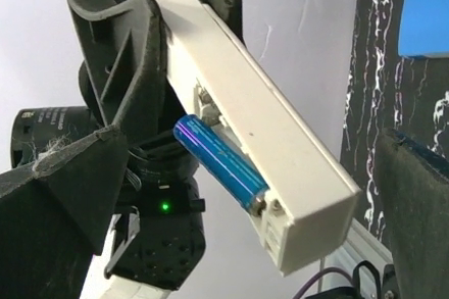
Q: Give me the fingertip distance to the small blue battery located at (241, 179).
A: 2.2 centimeters
